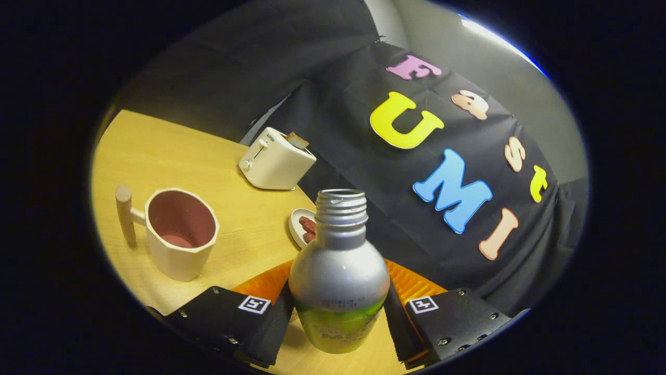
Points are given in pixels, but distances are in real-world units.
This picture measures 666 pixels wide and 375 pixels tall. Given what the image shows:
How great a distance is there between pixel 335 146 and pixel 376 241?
1.685 ft

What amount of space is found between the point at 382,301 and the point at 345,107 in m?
0.898

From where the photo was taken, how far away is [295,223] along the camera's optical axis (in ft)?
1.221

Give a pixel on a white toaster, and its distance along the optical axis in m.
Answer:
[276, 159], 0.412 m

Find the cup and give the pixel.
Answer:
(179,234)

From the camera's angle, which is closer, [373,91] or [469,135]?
[469,135]

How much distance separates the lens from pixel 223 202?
0.292 m

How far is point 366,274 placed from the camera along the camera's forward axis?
84 mm

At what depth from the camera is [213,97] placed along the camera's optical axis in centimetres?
51.9

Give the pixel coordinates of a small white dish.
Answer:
(297,226)

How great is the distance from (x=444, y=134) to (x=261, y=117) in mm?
1011

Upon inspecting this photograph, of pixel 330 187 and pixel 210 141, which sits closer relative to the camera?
pixel 210 141

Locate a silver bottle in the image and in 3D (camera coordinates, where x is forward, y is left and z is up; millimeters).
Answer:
(338, 270), at (82, -1, -46)

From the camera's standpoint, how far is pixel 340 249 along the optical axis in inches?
3.51

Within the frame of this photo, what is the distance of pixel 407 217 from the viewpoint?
0.648 meters

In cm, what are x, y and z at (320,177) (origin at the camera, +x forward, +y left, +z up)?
(76.0, 7.9, 8.8)

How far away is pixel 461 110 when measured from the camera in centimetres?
61.4

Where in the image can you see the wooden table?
[171, 151]

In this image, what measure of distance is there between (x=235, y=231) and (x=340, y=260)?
0.820 ft

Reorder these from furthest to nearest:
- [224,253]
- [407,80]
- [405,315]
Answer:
[407,80] > [224,253] > [405,315]

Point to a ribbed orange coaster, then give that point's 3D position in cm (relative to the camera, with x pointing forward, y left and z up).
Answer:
(410, 284), at (9.2, -4.9, -6.9)

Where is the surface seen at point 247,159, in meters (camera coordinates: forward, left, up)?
(0.421, 0.251, 0.113)

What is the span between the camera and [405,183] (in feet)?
2.184
